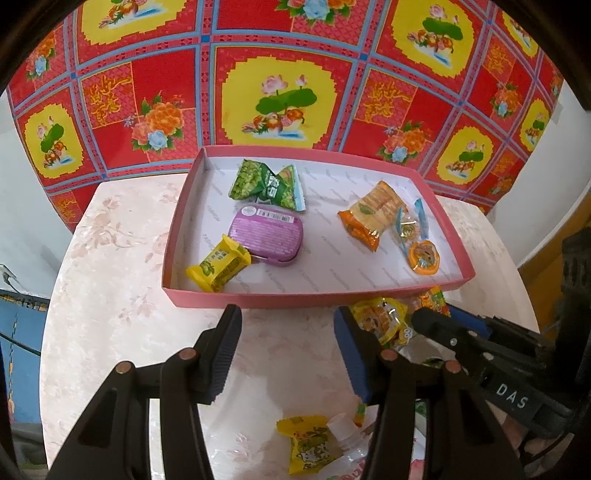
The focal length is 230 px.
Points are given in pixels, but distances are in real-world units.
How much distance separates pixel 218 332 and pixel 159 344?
0.261 ft

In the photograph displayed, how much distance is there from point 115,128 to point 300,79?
203 millimetres

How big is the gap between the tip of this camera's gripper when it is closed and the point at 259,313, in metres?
0.036

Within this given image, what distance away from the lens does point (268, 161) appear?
24.6 cm

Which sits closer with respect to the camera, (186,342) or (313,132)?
(186,342)

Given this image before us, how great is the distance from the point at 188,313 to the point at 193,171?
0.135m

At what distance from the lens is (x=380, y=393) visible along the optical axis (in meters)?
0.060

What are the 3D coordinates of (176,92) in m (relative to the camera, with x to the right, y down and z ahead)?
(-0.106, -0.155, 0.159)

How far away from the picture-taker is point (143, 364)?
12.1 cm

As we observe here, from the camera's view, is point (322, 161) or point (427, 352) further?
point (322, 161)

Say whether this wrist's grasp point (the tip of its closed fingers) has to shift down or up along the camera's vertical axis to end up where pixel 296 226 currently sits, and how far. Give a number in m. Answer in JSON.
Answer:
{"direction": "up", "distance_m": 0.056}

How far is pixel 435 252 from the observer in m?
0.200

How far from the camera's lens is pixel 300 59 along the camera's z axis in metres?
0.152

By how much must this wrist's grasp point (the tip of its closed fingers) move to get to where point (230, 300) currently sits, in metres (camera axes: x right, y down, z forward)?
(-0.035, -0.004, 0.009)

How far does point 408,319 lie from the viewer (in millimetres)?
143

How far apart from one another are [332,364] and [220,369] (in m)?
0.096

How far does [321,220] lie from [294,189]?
0.041m

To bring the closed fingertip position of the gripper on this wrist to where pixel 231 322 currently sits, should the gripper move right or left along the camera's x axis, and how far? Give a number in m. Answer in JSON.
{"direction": "left", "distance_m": 0.026}

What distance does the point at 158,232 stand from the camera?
0.609ft

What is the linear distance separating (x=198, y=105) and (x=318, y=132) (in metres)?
0.132

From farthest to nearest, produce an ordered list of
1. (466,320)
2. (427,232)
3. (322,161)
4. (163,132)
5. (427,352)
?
(322,161)
(427,232)
(163,132)
(427,352)
(466,320)

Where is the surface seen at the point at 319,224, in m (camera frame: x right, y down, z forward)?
(0.032, -0.027, 0.216)

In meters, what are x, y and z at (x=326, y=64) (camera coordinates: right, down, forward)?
(0.038, -0.178, 0.158)

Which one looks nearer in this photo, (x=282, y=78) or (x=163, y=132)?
(x=282, y=78)

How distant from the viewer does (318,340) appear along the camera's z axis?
153mm

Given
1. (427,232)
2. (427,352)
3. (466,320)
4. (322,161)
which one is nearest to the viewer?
(466,320)

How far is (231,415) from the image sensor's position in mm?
114
